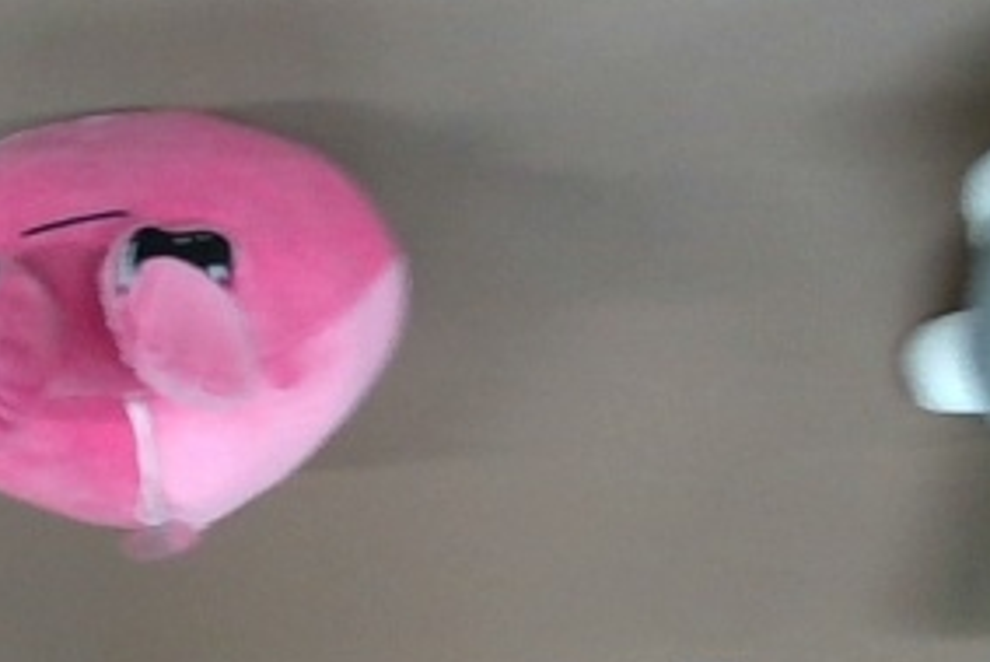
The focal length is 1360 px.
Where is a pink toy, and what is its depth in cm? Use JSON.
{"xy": [127, 313], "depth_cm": 37.3}
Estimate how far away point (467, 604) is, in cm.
58.8
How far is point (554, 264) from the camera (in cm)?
55.3
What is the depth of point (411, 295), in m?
0.558
